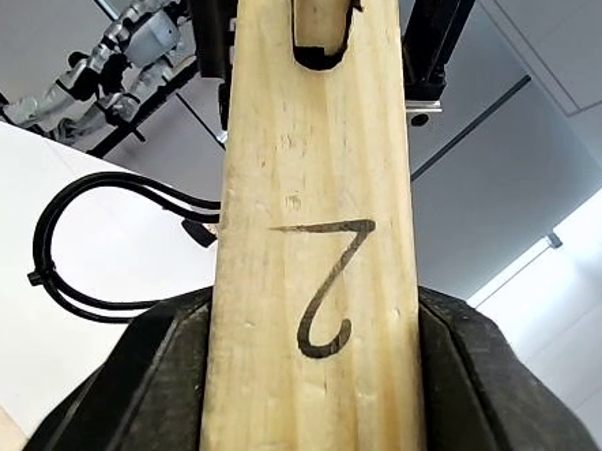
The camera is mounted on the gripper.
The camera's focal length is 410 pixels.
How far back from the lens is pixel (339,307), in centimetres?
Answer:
7.6 centimetres
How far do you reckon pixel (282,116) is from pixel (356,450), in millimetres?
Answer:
67 millimetres
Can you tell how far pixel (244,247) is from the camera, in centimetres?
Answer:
8.2 centimetres
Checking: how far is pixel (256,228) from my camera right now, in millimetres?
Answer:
83 millimetres
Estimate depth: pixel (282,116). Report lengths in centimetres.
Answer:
9.2 centimetres
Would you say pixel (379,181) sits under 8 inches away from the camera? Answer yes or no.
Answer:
yes
